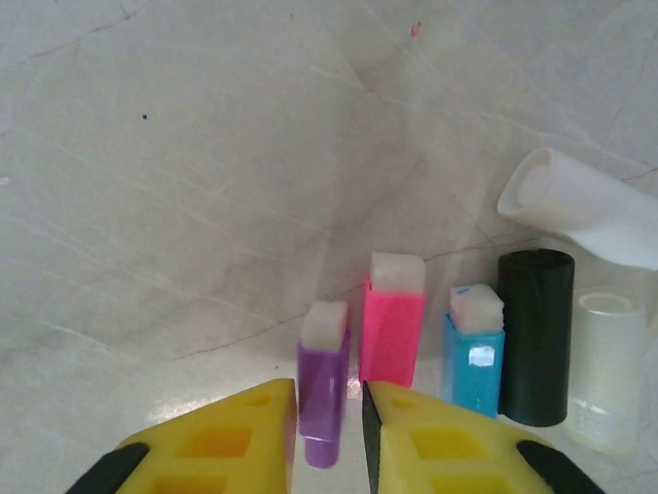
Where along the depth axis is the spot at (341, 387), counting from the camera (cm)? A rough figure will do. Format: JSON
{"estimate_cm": 9}
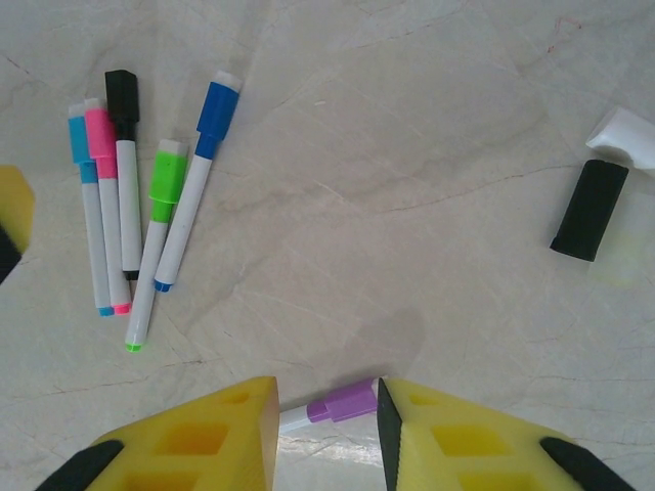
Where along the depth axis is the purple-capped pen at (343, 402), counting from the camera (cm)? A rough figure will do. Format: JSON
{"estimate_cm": 19}
